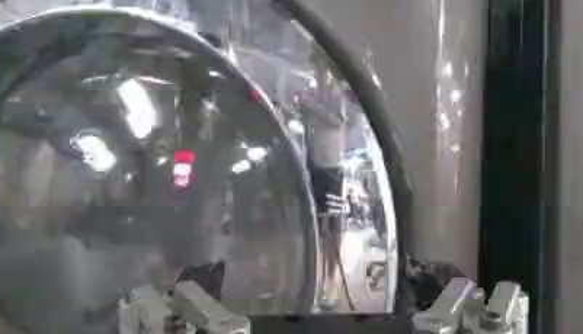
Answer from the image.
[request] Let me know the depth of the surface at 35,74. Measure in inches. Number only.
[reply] 20.4
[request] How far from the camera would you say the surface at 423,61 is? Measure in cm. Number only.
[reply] 47.2
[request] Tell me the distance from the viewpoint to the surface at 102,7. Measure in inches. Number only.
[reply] 18.9
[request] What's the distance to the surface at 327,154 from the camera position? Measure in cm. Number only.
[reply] 46.3
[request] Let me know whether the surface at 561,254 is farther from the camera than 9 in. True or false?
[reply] true
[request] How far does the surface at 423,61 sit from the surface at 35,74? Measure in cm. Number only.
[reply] 41.0
